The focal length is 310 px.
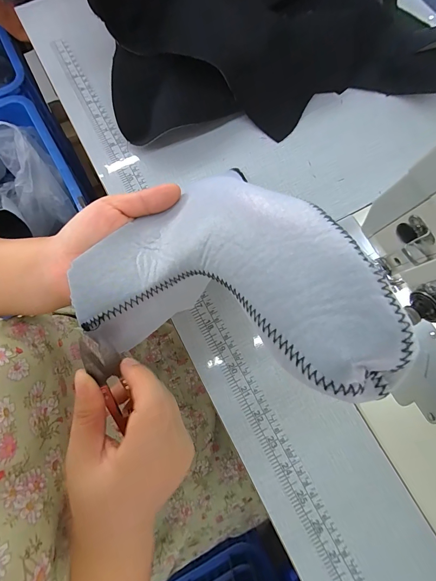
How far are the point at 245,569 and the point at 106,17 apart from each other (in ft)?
2.889

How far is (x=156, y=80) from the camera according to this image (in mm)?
328

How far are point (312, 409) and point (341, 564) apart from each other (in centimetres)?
12.6

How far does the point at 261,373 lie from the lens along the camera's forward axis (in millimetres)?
341

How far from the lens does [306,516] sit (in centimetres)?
32.2

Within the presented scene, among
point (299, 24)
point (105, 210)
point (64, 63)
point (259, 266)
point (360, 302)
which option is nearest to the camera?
point (360, 302)

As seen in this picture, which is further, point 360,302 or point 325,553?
point 325,553

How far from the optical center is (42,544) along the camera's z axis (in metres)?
0.208

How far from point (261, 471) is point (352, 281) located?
0.861 ft

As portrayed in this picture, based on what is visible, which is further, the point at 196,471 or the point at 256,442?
the point at 196,471

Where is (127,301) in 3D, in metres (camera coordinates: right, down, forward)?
(-0.062, 0.005, 0.200)

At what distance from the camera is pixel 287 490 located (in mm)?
324

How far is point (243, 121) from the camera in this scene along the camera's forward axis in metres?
0.388

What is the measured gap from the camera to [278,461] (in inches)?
12.92

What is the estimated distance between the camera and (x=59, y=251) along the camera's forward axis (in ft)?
0.702

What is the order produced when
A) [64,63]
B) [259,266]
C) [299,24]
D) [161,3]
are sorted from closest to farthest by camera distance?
[259,266]
[161,3]
[299,24]
[64,63]

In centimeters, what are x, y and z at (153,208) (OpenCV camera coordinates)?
(-5.2, -6.5, 22.6)

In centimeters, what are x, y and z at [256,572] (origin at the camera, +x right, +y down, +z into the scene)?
(5.7, 49.3, 62.1)

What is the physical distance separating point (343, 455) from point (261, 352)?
4.72 inches

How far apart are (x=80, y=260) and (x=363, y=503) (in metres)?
0.336

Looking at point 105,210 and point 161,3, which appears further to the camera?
point 161,3

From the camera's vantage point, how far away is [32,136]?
0.550m

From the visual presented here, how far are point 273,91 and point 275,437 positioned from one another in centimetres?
39.3
